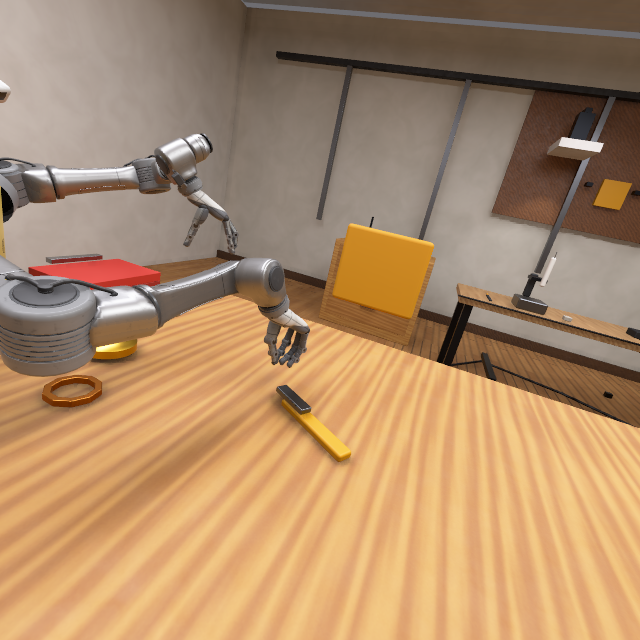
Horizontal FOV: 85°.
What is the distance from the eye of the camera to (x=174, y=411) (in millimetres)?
684

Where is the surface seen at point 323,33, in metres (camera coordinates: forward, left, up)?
(4.348, -0.044, 3.591)

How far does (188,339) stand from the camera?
0.988 m

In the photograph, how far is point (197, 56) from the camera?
4057mm

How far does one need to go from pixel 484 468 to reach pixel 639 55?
4.935 meters

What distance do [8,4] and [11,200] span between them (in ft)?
9.052

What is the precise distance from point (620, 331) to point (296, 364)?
111.30 inches

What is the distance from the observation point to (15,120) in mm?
2647

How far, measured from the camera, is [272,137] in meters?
4.875

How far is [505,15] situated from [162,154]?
4768 mm

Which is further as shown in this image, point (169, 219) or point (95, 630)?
point (169, 219)

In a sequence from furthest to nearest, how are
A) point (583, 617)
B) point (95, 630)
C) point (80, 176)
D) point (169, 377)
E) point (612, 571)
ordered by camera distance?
point (80, 176)
point (169, 377)
point (612, 571)
point (583, 617)
point (95, 630)

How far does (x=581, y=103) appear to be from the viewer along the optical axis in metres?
3.631

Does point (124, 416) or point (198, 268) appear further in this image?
point (198, 268)

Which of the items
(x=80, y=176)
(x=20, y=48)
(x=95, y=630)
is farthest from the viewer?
(x=20, y=48)

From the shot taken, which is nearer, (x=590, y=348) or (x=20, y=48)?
(x=20, y=48)

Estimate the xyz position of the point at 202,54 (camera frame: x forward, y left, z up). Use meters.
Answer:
(4.116, 1.394, 3.150)

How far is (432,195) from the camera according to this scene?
13.883 feet

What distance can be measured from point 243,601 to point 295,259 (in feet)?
16.299

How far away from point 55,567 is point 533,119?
496.3 cm

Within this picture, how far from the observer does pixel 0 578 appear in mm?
371

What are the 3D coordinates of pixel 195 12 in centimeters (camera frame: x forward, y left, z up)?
(385.1, 138.2, 341.3)

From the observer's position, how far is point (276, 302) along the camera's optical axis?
2.252ft
